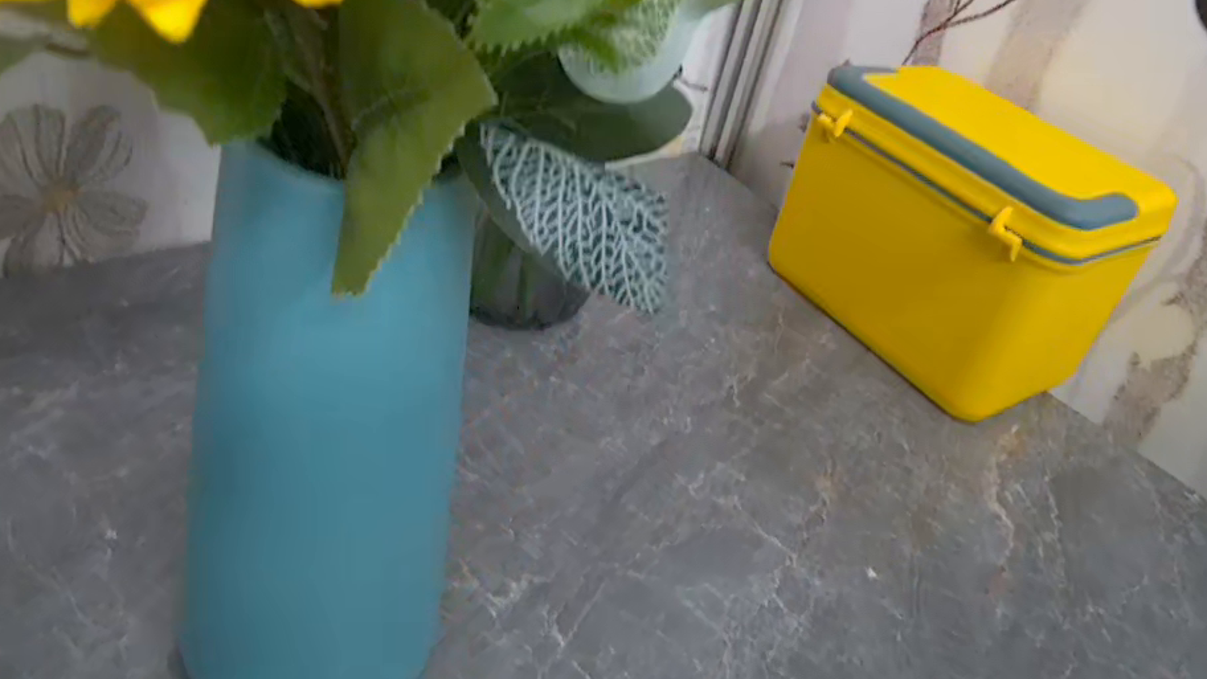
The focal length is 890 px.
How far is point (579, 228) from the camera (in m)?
0.234
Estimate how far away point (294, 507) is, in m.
0.274
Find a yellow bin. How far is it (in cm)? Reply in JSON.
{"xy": [962, 232], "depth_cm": 56.1}
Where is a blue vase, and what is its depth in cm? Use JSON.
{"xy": [327, 425], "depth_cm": 26.1}
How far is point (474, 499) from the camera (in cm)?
43.7
